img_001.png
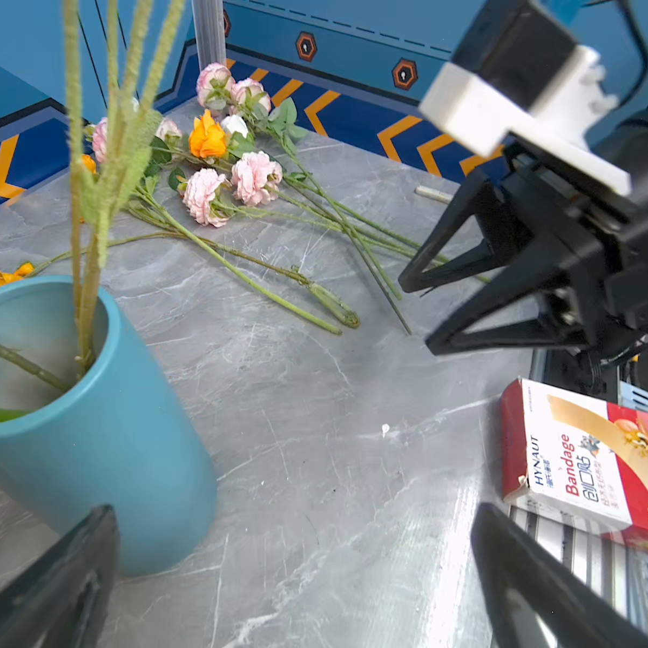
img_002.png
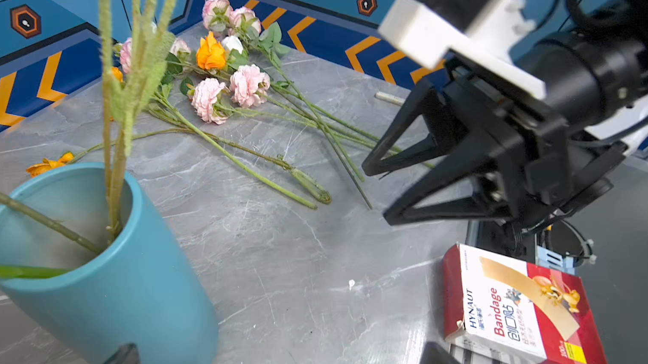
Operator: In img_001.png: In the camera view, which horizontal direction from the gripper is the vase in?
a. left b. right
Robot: a
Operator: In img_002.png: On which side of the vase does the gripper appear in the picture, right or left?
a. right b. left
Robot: a
